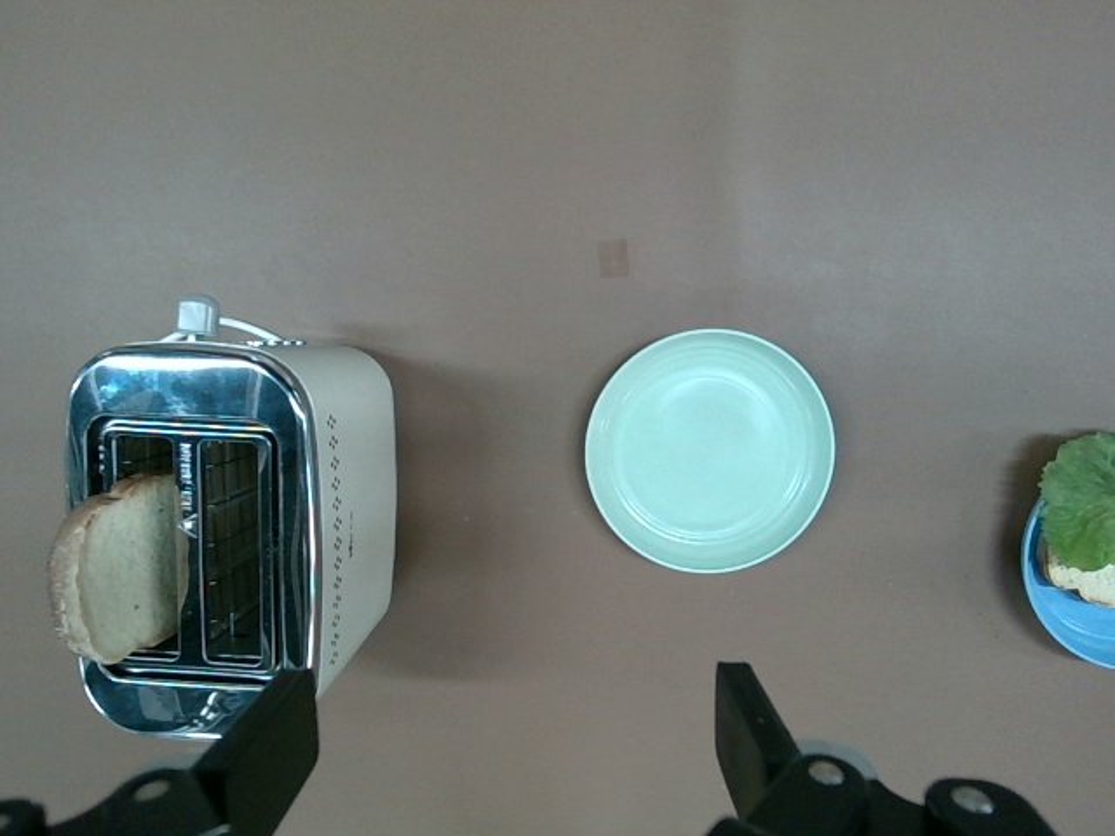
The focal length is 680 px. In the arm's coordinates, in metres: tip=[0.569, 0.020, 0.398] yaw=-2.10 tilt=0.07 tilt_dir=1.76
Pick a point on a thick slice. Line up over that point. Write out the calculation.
Thick slice: pixel (117, 558)
Where the gripper would land: (578, 433)
Gap right in the image ~ -0.255 m
Gap up in the image ~ -0.037 m
Image right, in the arm's axes = (cos(yaw), sin(yaw)) = (cos(-2.10), sin(-2.10)) = (-0.505, -0.863)
Image up, in the arm's axes = (-sin(yaw), cos(yaw)) = (0.863, -0.505)
Move = gap right * image right + gap up * image up = -0.255 * (-0.505, -0.863) + (-0.037) * (0.863, -0.505) = (0.097, 0.239) m
New position = tip + move = (0.569, 0.020) + (0.097, 0.239) = (0.666, 0.259) m
Length of the move = sqrt(0.097**2 + 0.239**2) = 0.258 m
Lined up already (within 0.02 m)? 0.258 >= 0.02, so no
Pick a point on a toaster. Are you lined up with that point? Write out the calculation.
Toaster: pixel (272, 427)
Where the gripper would land: (578, 433)
Gap right in the image ~ -0.169 m
Gap up in the image ~ 0.033 m
Image right, in the arm's axes = (cos(yaw), sin(yaw)) = (cos(-2.10), sin(-2.10)) = (-0.505, -0.863)
Image up, in the arm's axes = (-sin(yaw), cos(yaw)) = (0.863, -0.505)
Move = gap right * image right + gap up * image up = -0.169 * (-0.505, -0.863) + 0.033 * (0.863, -0.505) = (0.114, 0.129) m
New position = tip + move = (0.569, 0.020) + (0.114, 0.129) = (0.683, 0.149) m
Length of the move = sqrt(0.114**2 + 0.129**2) = 0.172 m
Lined up (within 0.02 m)? 0.172 >= 0.02, so no
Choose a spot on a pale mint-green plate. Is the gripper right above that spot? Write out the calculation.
Pale mint-green plate: pixel (709, 443)
Where the gripper would land: (578, 433)
Gap right in the image ~ 0.108 m
Gap up in the image ~ -0.009 m
Image right, in the arm's axes = (cos(yaw), sin(yaw)) = (cos(-2.10), sin(-2.10)) = (-0.505, -0.863)
Image up, in the arm's axes = (-sin(yaw), cos(yaw)) = (0.863, -0.505)
Move = gap right * image right + gap up * image up = 0.108 * (-0.505, -0.863) + (-0.009) * (0.863, -0.505) = (-0.062, -0.089) m
New position = tip + move = (0.569, 0.020) + (-0.062, -0.089) = (0.507, -0.069) m
Length of the move = sqrt((-0.062)**2 + (-0.089)**2) = 0.108 m
Lined up (within 0.02 m)? 0.108 >= 0.02, so no
